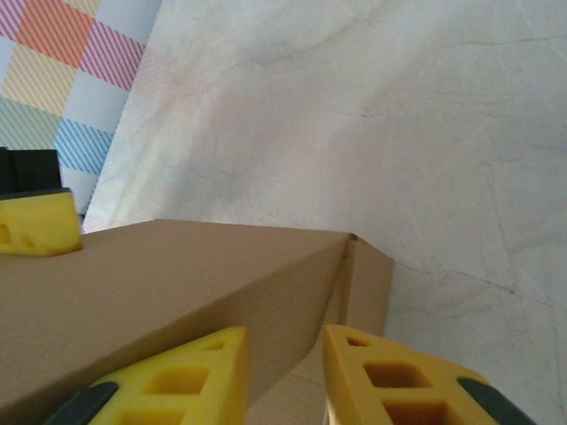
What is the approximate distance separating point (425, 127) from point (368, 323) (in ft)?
0.355

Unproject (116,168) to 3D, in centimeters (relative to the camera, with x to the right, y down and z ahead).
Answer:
(-26.4, -7.3, 56.2)

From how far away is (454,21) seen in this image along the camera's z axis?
0.188 m

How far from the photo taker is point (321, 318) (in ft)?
0.472

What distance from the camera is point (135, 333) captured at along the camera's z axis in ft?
0.248

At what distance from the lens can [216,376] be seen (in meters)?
0.065

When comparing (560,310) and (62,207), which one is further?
(62,207)

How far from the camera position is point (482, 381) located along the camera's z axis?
2.46 inches

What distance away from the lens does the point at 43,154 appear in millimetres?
213

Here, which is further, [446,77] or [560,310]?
[446,77]

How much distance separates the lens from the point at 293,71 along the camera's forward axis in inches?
11.08

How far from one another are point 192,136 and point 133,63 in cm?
35.4

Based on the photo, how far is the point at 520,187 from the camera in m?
0.150

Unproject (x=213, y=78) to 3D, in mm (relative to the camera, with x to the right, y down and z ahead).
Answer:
(-72, -148, 380)

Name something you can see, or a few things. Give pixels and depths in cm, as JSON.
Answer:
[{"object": "folded cardboard", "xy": [177, 274], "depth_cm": 11.5}]

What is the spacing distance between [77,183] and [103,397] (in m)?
0.709

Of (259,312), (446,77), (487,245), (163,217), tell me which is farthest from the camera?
(163,217)

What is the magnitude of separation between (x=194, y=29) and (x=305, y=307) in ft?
1.428
